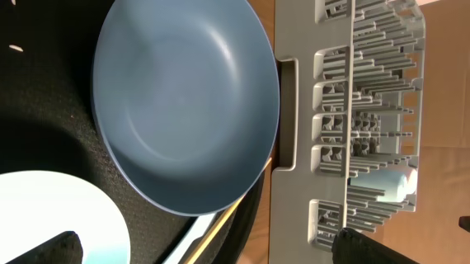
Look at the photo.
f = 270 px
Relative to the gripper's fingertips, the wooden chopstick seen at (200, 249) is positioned 0.3 inches left, 5.6 inches down and 5.2 inches forward.
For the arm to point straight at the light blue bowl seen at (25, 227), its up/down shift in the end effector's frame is 2.0 inches down.
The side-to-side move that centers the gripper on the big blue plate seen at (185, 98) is 0.9 inches left.
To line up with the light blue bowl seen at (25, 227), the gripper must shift left.
